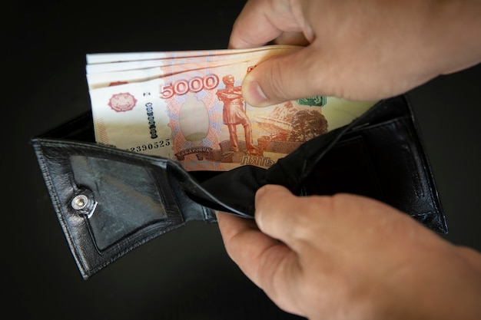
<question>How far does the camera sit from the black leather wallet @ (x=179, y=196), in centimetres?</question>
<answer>I'd estimate 30.1 centimetres.</answer>
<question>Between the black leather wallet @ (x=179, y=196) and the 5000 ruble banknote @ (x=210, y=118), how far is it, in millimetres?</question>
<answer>Looks like 52 millimetres.</answer>
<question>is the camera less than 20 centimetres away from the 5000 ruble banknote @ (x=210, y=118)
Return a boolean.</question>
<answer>false</answer>
